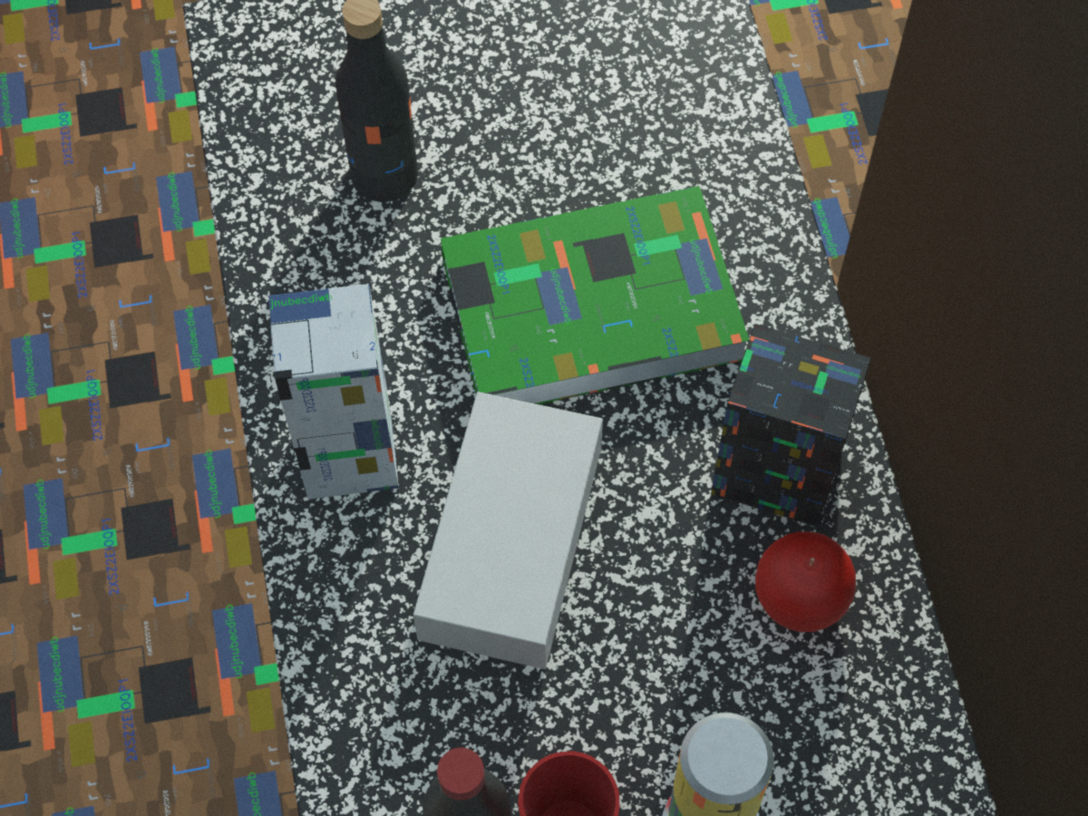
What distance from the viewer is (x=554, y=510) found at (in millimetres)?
1514

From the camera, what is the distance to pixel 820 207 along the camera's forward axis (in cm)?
273.3

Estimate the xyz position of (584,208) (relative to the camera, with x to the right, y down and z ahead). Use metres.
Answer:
(0.035, -0.175, 1.704)

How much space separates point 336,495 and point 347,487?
0.017 m

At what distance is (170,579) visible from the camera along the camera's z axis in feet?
8.159

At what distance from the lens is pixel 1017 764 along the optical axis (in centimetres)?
215.6

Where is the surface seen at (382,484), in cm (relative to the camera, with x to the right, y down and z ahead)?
(-13.1, 6.2, 157.4)

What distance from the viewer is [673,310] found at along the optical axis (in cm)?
161.8

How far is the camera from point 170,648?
2446 millimetres

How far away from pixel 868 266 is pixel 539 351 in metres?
0.913

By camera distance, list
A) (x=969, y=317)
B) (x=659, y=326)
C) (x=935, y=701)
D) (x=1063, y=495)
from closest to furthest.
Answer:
(x=935, y=701) → (x=659, y=326) → (x=1063, y=495) → (x=969, y=317)

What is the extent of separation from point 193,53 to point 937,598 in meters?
1.137

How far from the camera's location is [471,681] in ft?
4.962

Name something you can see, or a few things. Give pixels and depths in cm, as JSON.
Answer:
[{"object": "bottle", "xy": [374, 108], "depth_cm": 158.3}, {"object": "book", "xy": [594, 298], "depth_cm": 162.3}]

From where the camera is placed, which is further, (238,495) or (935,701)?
(238,495)

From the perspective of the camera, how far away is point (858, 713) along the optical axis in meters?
1.500

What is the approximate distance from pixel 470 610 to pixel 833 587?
277mm

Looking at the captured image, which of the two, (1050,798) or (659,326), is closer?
(659,326)
